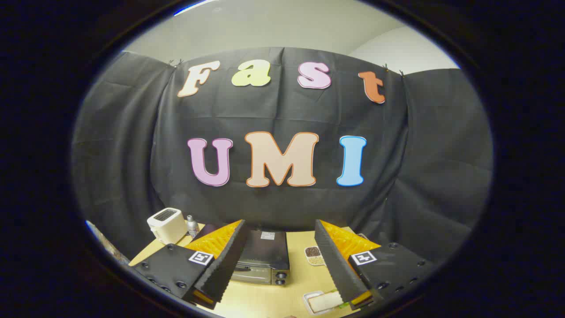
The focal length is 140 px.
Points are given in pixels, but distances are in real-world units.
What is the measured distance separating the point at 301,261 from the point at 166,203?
1001 millimetres

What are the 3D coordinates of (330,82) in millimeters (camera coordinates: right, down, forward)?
(247, -530, 660)

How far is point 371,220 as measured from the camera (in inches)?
32.10

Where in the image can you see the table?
(264, 300)

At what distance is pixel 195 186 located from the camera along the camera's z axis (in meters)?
0.746

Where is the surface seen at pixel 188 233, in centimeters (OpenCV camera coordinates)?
(-55.5, 45.1, 59.2)

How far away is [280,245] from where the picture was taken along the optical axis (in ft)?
1.400

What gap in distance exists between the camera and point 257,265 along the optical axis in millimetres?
320

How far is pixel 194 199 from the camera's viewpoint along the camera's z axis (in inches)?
29.81

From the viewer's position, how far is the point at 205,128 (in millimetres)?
694

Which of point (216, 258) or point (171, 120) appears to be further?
point (171, 120)

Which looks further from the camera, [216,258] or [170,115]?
[170,115]

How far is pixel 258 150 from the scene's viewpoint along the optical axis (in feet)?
2.293

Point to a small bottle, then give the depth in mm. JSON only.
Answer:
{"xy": [192, 225], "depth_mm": 509}

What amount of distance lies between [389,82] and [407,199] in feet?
2.960

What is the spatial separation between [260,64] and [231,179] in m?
0.783

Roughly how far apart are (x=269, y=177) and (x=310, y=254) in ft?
1.599

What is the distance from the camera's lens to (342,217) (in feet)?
2.502
